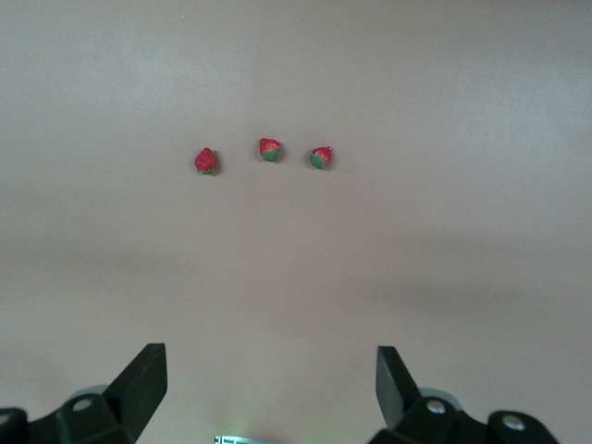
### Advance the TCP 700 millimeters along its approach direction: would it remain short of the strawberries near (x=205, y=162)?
No.

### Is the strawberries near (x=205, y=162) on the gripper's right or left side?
Left.

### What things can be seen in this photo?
There are three strawberries on a plain pale surface, two black gripper parts, and part of a small light-coloured object at the bottom edge.

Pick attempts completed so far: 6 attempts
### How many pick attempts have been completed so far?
6 attempts

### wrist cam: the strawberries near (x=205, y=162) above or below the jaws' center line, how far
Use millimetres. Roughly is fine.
Up 107 millimeters.

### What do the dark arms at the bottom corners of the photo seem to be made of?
They seem to be made of black plastic or metal.

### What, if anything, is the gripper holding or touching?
The gripper doesn't appear to be holding or touching anything.

